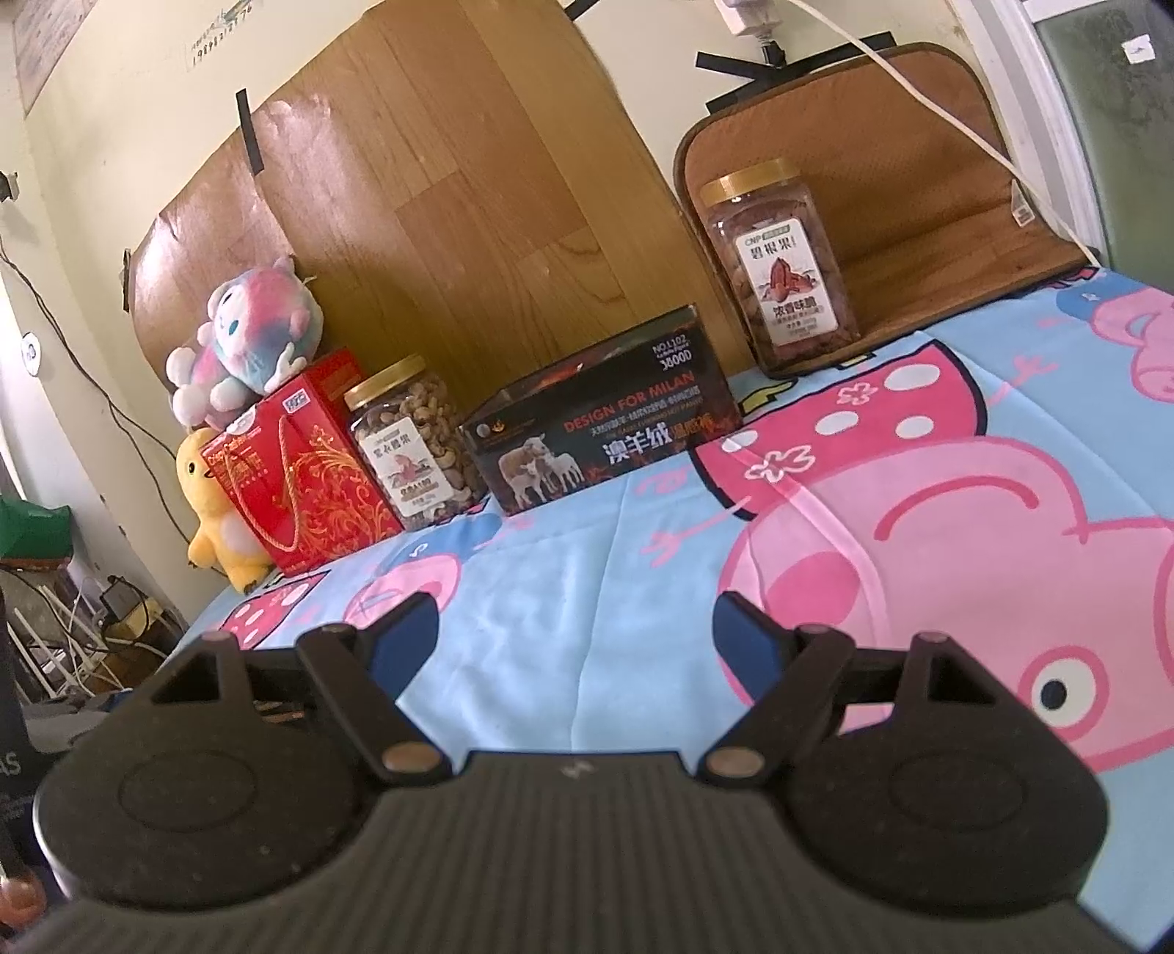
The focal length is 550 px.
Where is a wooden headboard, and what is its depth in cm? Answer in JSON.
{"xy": [467, 190], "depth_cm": 50.1}
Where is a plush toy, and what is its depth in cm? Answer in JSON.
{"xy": [226, 541], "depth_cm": 60.0}
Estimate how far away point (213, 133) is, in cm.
49.4
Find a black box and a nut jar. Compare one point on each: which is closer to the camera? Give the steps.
Black box: pixel (642, 395), depth: about 37.4 cm
Nut jar: pixel (405, 432), depth: about 48.1 cm
Depths: 37.4 < 48.1
Answer: black box
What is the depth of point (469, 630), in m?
0.304
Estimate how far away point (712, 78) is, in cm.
41.6
